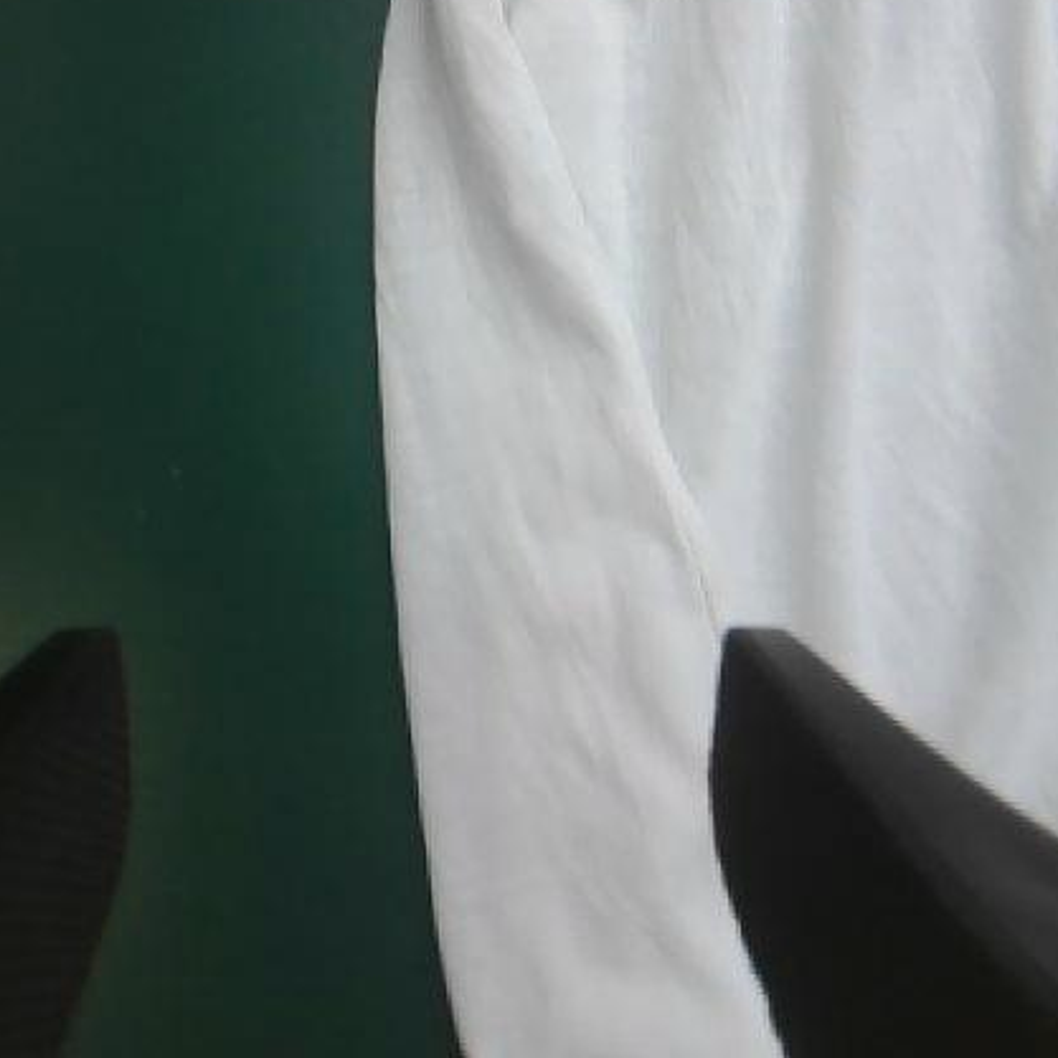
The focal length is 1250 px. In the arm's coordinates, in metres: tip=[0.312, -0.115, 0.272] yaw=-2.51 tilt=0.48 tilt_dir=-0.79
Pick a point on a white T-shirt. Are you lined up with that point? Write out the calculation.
White T-shirt: at (833, 222)
Going straight down, the gripper lands at: (488, 592)
Offset right in the picture: about 0.090 m
Offset up in the picture: about 0.090 m
Picture right, in the arm's axes = (cos(yaw), sin(yaw)) = (cos(-2.51), sin(-2.51)) = (-0.807, -0.590)
Picture up, in the arm's axes = (-sin(yaw), cos(yaw)) = (0.590, -0.807)
Move = offset right * picture right + offset up * picture up = 0.090 * (-0.807, -0.590) + 0.090 * (0.590, -0.807) = (-0.020, -0.126) m
New position = tip + move = (0.312, -0.115) + (-0.020, -0.126) = (0.292, -0.241) m
Length of the move = sqrt((-0.020)^2 + (-0.126)^2) = 0.128 m
Lined up (within 0.02 m)? 0.128 >= 0.02, so no
